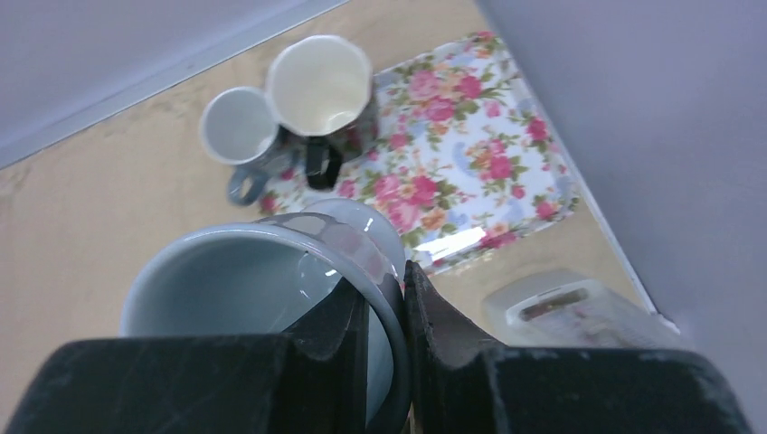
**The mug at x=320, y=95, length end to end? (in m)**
0.115 metres.

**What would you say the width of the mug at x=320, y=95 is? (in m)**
0.073 metres.

